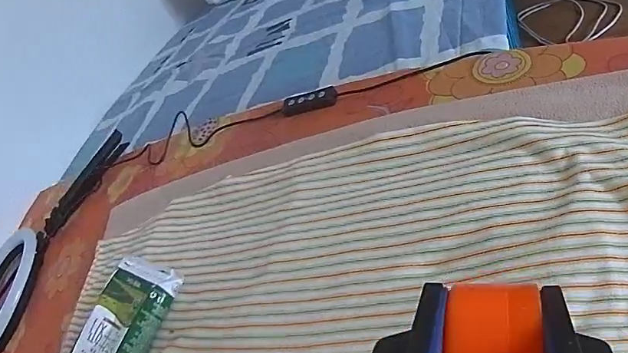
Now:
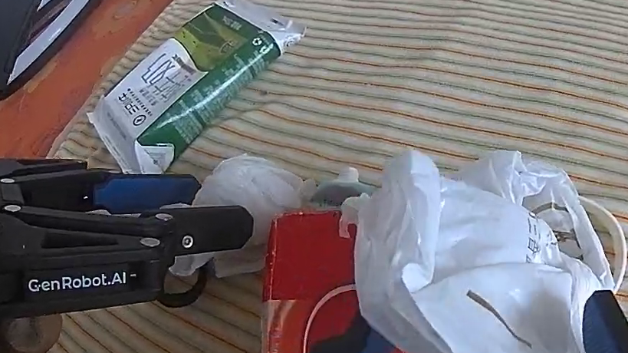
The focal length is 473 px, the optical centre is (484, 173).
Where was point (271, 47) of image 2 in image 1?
[165, 296]
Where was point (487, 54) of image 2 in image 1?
[305, 255]
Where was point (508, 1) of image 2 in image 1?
[316, 198]
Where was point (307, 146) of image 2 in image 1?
out of view
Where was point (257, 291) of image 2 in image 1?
out of view
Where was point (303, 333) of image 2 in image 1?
out of view
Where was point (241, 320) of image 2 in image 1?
out of view
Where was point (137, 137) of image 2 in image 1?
out of view
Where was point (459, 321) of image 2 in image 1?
out of view
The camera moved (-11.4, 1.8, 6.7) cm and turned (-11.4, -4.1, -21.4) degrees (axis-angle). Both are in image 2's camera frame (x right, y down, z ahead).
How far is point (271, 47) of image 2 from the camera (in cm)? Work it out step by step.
In image 1: (165, 296)
Lens distortion: too large to triangulate
Estimated depth ≈ 27.0 cm
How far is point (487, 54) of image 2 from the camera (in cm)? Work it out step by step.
In image 1: (305, 255)
Lens distortion: too large to triangulate
Estimated depth ≈ 27.6 cm
